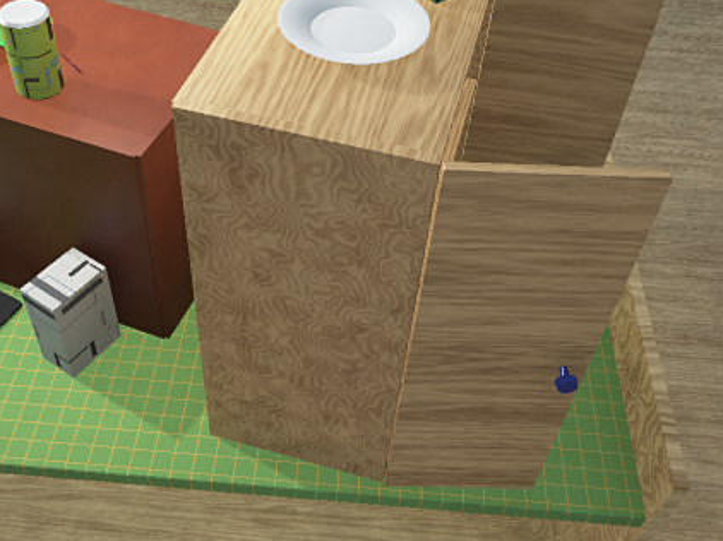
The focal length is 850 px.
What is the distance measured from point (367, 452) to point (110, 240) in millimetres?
487

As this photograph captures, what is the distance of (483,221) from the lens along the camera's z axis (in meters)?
0.838

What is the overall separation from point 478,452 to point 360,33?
0.593 m

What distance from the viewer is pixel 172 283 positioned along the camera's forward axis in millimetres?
1332

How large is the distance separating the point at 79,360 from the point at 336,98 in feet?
2.300

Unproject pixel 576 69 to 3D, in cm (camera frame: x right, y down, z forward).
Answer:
(30.4, -28.5, 119.9)

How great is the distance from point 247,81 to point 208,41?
46.7 centimetres

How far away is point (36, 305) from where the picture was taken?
1.224 m

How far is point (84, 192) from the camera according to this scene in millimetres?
1186

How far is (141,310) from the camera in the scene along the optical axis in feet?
4.440

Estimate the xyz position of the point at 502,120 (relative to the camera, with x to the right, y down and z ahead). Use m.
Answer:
(0.214, -0.227, 1.283)

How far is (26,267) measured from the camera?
1382 mm

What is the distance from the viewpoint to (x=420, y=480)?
4.042 ft

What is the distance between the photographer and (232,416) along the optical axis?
122.5 centimetres
